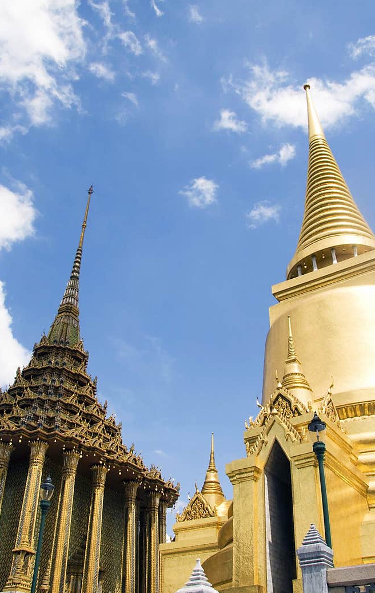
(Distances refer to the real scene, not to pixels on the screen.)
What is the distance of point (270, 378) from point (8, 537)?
13548 mm

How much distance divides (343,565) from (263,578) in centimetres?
162

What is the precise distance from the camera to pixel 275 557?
456 inches

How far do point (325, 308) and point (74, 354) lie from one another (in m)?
17.7

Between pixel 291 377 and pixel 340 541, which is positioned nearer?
pixel 340 541

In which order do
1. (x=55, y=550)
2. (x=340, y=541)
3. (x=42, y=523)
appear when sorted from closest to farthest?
(x=340, y=541)
(x=42, y=523)
(x=55, y=550)

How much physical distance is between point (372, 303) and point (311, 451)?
7785mm

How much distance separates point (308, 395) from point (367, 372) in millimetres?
2038

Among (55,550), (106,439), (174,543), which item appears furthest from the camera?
(106,439)

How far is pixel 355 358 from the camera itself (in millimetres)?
16470

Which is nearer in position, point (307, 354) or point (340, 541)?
point (340, 541)

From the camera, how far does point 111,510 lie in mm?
28061

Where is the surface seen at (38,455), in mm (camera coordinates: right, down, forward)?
(-6326, 6753, 23966)

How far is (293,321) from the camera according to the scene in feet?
62.0

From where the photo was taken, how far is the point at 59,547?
22393 millimetres

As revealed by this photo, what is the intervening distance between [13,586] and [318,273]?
1403 cm

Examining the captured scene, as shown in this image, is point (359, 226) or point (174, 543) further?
point (359, 226)

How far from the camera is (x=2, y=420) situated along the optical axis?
966 inches

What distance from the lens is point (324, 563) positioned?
663 cm

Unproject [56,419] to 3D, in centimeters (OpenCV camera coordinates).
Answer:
(-581, 547, 2507)

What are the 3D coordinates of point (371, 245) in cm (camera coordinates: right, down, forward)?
(704, -192, 2157)

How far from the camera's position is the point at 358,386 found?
15676 mm

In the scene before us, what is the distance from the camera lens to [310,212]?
963 inches
